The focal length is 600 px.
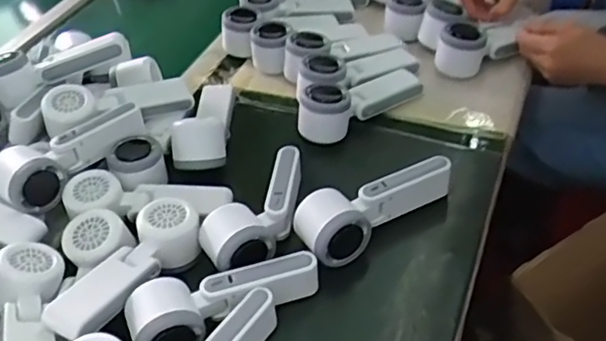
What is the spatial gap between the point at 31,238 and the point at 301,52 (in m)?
0.376

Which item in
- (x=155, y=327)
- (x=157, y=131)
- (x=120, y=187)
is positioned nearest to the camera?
(x=155, y=327)

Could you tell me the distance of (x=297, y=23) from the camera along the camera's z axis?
854mm

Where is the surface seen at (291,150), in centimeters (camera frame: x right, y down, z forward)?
(-1.2, -2.1, 63.4)

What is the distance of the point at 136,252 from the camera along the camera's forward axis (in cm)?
54.9

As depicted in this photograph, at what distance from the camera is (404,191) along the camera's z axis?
22.89 inches

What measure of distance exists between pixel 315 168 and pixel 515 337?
1.032 feet

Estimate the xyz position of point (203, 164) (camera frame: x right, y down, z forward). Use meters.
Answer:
(-0.109, -0.006, 0.658)

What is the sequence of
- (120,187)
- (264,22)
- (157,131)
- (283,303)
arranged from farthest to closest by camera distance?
(264,22) → (157,131) → (120,187) → (283,303)

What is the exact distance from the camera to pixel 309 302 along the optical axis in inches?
21.29

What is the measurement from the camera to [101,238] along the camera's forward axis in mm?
554

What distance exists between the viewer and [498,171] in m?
0.620

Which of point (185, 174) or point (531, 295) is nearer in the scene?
point (185, 174)

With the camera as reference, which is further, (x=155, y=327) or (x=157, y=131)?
(x=157, y=131)

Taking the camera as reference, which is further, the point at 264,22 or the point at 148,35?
the point at 148,35

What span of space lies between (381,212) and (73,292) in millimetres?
290

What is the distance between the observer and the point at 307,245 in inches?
22.16

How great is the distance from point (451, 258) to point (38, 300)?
373 mm

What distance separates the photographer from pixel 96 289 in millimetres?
506

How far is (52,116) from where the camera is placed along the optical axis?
0.655 m

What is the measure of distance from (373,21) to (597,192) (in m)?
0.395

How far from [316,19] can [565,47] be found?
34.6 centimetres

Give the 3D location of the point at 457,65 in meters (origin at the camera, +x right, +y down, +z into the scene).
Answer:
(0.186, -0.127, 0.721)
